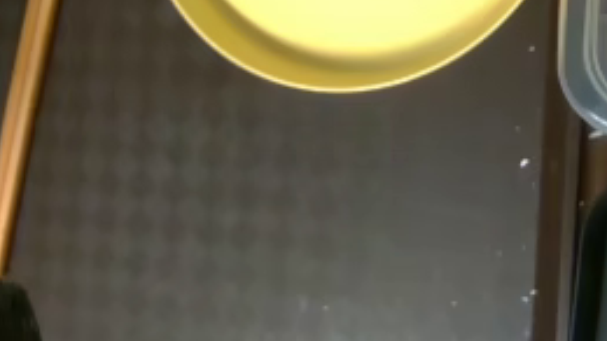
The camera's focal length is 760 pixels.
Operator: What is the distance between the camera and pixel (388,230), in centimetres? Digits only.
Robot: 32.0
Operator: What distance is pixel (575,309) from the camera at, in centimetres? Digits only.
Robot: 29.3
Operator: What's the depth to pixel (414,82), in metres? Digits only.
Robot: 0.310
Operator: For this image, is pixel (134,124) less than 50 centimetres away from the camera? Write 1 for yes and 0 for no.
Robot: 1
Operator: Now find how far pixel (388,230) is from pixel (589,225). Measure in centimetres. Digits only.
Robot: 8.2
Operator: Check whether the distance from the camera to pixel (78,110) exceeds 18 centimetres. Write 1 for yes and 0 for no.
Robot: 1
